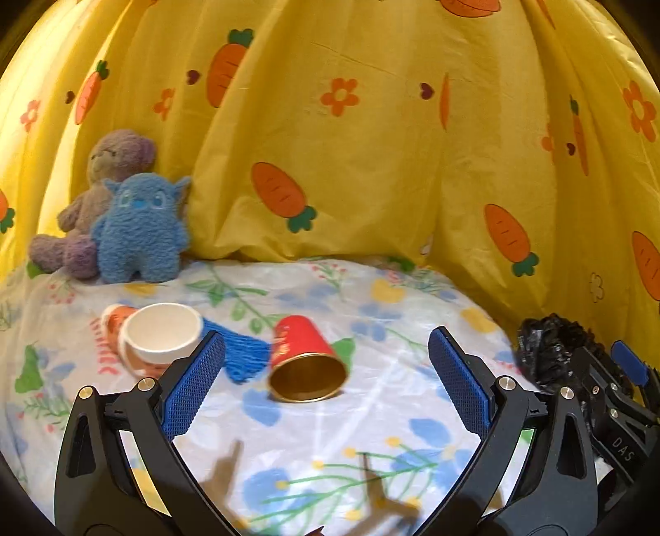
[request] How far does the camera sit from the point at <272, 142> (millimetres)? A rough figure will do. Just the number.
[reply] 439
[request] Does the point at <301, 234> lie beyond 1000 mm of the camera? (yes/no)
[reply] no
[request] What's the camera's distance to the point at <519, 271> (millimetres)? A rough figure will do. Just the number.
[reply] 417
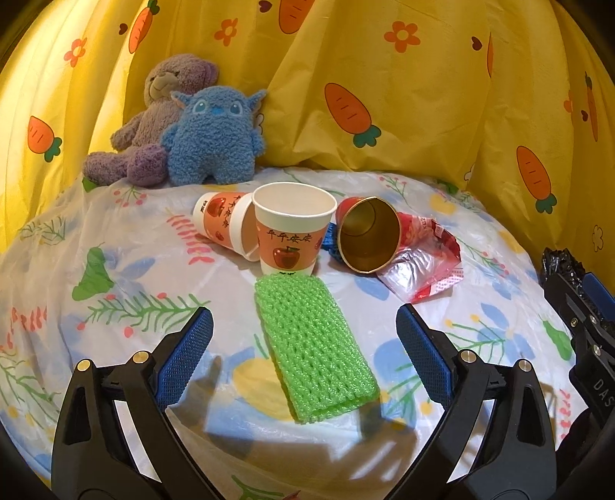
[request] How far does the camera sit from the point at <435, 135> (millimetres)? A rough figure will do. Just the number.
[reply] 392
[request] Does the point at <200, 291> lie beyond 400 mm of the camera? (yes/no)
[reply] no
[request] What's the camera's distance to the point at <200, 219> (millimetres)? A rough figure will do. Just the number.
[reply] 233
